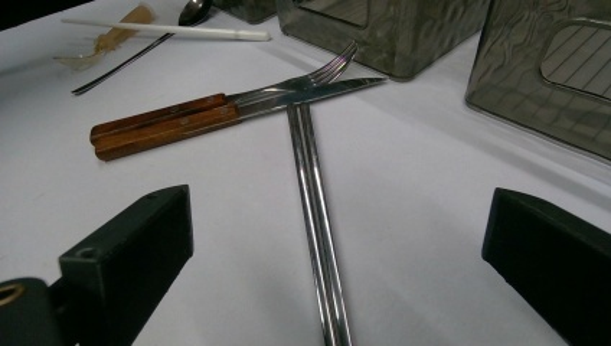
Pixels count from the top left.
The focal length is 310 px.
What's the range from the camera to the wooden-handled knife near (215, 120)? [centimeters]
21.2
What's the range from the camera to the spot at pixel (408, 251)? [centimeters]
13.9
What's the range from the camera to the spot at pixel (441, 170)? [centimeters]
16.7
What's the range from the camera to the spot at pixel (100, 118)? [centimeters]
24.8
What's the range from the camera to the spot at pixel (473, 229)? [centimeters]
14.2
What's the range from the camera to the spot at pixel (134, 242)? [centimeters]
6.4
